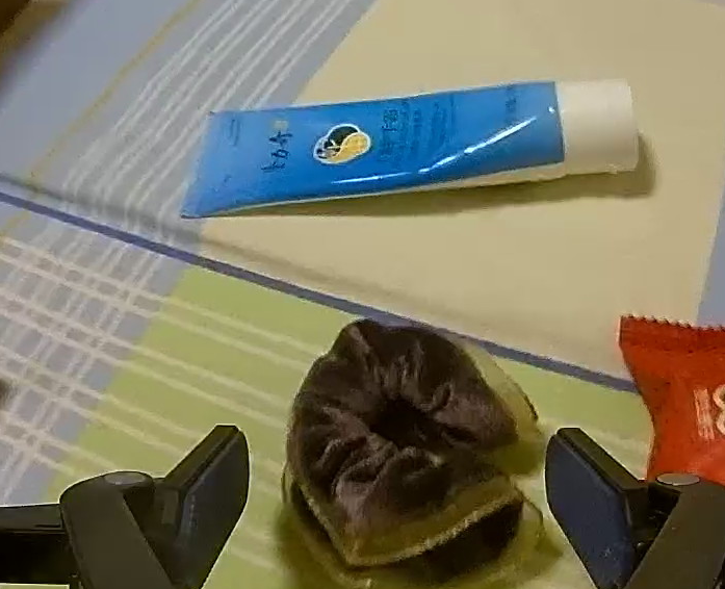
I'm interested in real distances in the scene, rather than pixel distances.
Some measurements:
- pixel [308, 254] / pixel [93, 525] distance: 152mm.
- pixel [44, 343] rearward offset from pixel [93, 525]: 141mm.
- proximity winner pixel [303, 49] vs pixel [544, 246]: Pixel [544, 246].
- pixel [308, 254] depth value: 230mm.
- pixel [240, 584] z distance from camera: 178mm.
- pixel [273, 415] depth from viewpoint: 202mm.
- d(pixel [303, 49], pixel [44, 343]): 144mm.
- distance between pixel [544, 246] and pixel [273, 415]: 90mm.
